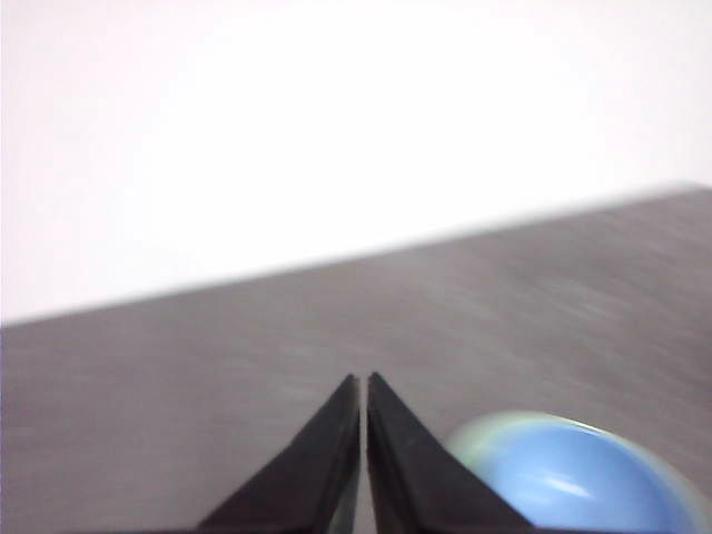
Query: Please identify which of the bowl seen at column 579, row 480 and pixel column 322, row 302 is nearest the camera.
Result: bowl seen at column 579, row 480
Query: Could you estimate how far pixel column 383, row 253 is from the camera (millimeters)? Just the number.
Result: 827
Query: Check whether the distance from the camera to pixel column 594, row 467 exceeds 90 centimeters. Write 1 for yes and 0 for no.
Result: 0
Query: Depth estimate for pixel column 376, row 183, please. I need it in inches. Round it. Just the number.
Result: 30
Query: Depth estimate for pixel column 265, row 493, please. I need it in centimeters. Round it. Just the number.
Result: 7
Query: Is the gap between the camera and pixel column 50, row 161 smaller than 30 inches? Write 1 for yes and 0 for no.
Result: 1
